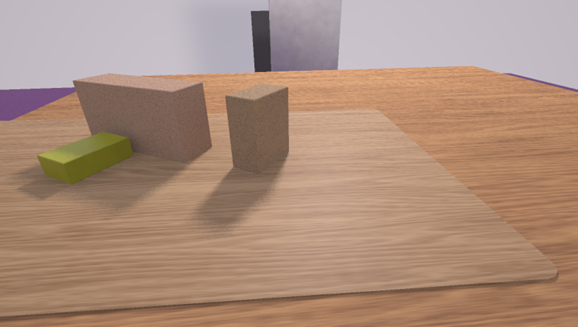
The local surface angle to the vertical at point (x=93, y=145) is 90°.
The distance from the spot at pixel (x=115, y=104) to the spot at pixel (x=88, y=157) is 6.9 cm.
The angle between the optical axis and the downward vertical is 62°.
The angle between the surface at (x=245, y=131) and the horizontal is 90°.
